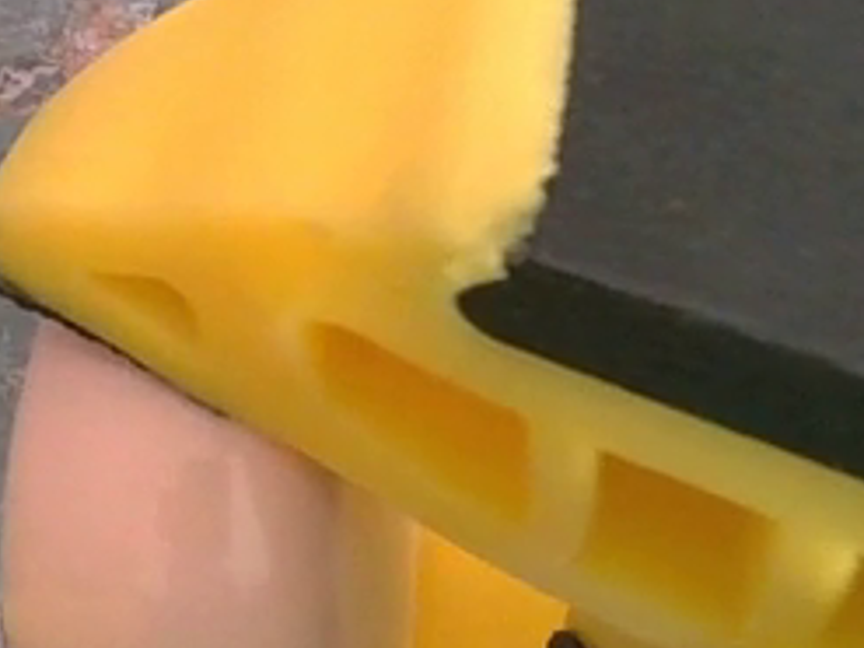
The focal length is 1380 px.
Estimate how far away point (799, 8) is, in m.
0.056
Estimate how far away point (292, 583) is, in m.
0.075
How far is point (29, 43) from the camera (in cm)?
15.5
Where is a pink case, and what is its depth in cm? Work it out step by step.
Location: (183, 628)
Edge pixels: (1, 601), (391, 640)
Span in pixels = √((391 − 1)² + (640 − 601)²) = 392 px
True span ≈ 2.3 cm
Depth = focal length × true span ÷ span in pixels = 1380 × 2.3 ÷ 392 = 8.1 cm
